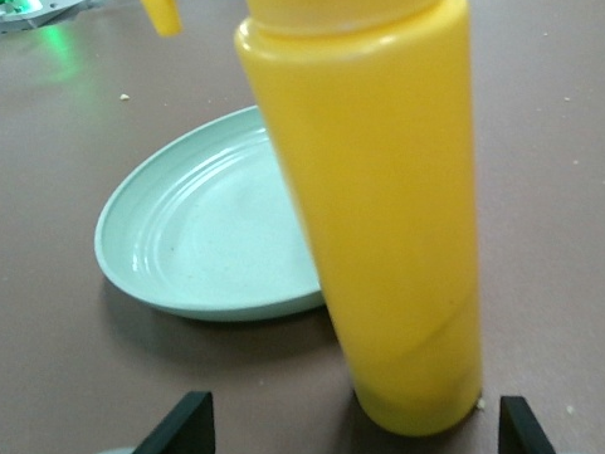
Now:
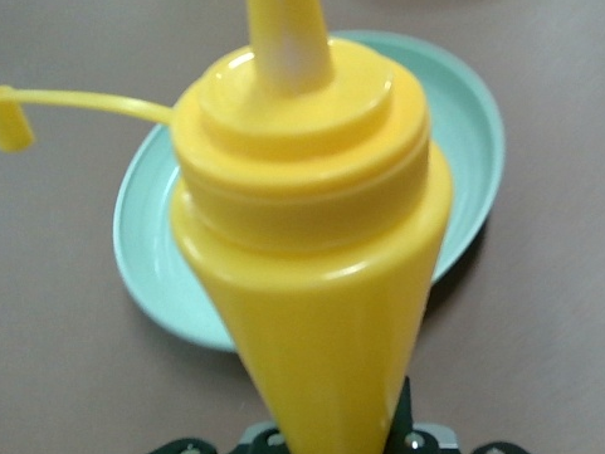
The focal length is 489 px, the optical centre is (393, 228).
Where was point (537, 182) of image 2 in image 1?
[495, 167]
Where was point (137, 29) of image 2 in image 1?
[88, 131]
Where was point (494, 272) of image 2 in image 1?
[482, 227]
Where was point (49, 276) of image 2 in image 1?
[5, 326]
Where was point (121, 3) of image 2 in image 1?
[67, 116]
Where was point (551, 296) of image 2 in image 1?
[537, 232]
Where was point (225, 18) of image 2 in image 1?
[178, 112]
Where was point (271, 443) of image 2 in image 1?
on the gripper
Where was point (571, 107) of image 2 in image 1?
[504, 121]
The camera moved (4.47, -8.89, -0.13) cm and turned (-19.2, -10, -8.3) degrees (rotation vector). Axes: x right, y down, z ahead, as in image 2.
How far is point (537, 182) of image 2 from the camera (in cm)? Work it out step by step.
Same point in image 1: (495, 167)
Lens distortion: small
With the camera's turn undone = (495, 167) rotated by (19.2, 10, 8.3) degrees = (628, 3)
Disparity in y = 3 - 182 = -179 px
Pixels from centre = 3 - 228 = -225 px
Depth = (focal length * move down - pixels from centre * move ahead) / disparity = (489 * (-8.89) - (-225) * (-0.13)) / (-179) = (-4347.21 - 29.25) / (-179) = -4376.46 / (-179) = 24.4 cm
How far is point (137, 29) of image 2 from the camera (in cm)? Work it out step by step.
Same point in image 1: (88, 131)
Lens distortion: small
With the camera's turn undone = (88, 131) rotated by (19.2, 10, 8.3) degrees = (192, -82)
Disparity in y = -82 - 29 = -111 px
Pixels from centre = -82 - 228 = -310 px
Depth = (focal length * move down - pixels from centre * move ahead) / disparity = (489 * (-8.89) - (-310) * (-0.13)) / (-111) = (-4347.21 - 40.3) / (-111) = -4387.51 / (-111) = 39.5 cm
